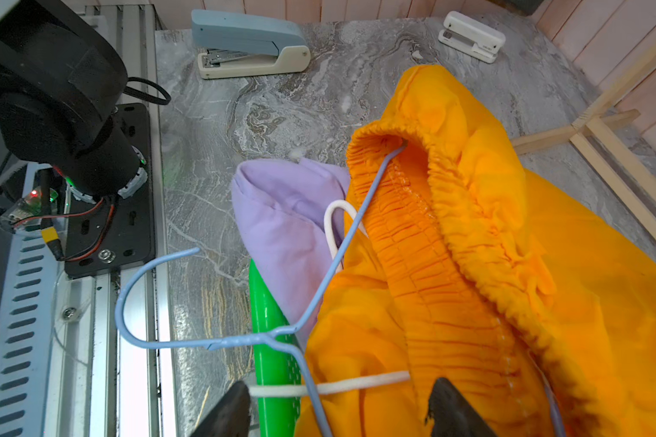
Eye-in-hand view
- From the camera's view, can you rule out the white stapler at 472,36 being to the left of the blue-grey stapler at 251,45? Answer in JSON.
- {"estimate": "yes"}
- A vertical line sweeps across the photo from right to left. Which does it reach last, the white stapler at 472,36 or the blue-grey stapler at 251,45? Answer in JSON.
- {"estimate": "the blue-grey stapler"}
